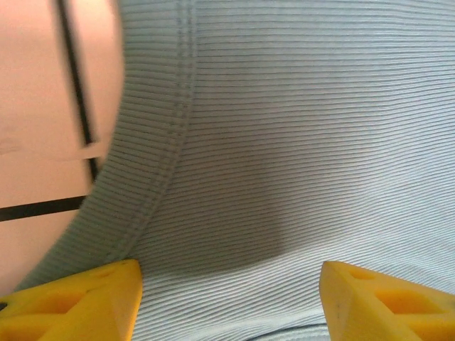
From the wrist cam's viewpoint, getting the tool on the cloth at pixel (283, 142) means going up.
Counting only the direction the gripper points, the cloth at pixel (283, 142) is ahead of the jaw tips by 0.9 inches.
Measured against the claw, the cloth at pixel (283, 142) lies right.
